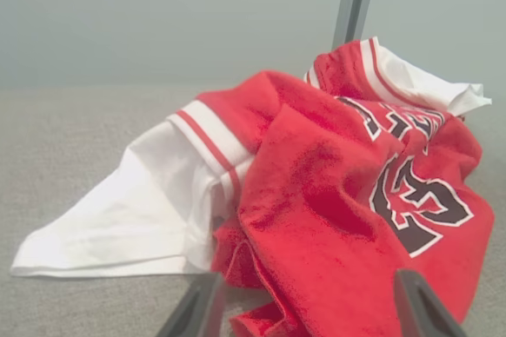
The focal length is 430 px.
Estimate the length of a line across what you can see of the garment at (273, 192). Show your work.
Real size ≈ 20.2 cm
Edges: (147, 134), (476, 285)
Size in pixels = √((476 - 147)² + (285 - 134)²) = 362 px
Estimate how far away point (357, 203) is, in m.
0.203
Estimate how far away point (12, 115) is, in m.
0.320
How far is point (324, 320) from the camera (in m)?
0.167
